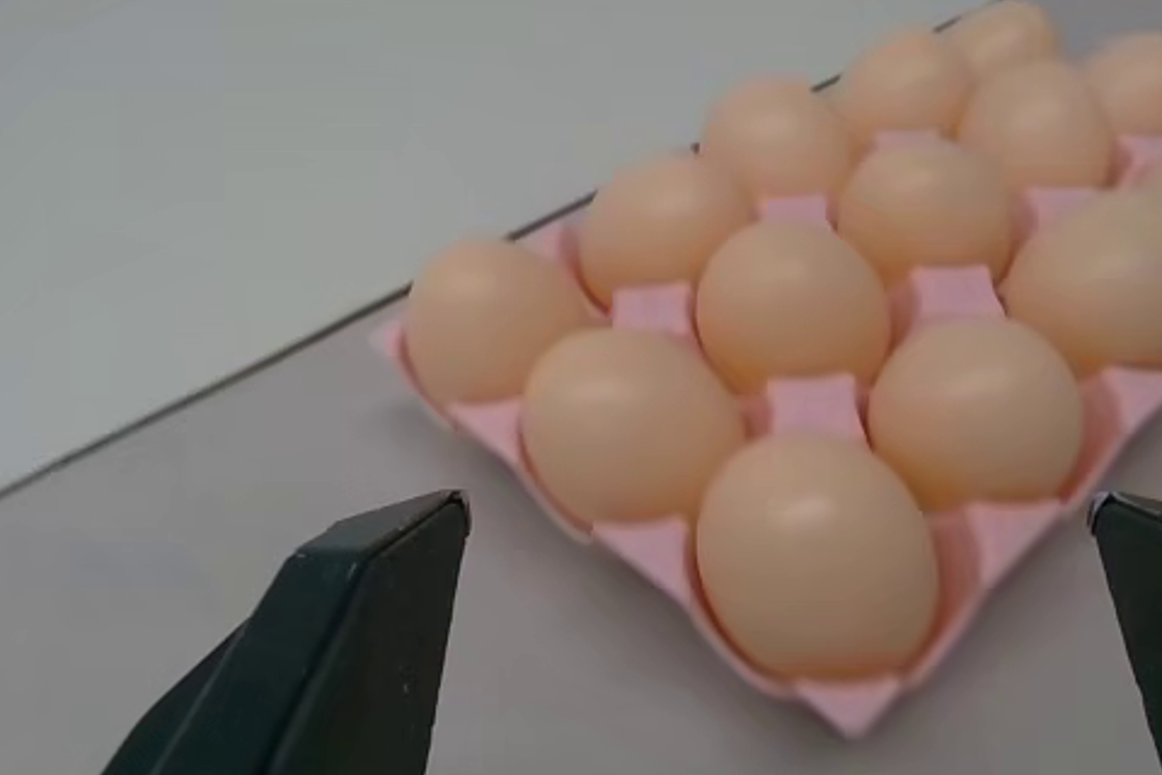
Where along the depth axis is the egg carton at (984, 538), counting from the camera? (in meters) 0.158 meters.
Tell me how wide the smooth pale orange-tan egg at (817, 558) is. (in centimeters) 3.8 centimeters.
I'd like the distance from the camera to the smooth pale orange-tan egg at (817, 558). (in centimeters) 14.8 centimeters.
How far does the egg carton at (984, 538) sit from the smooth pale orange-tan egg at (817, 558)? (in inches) 1.2 inches.
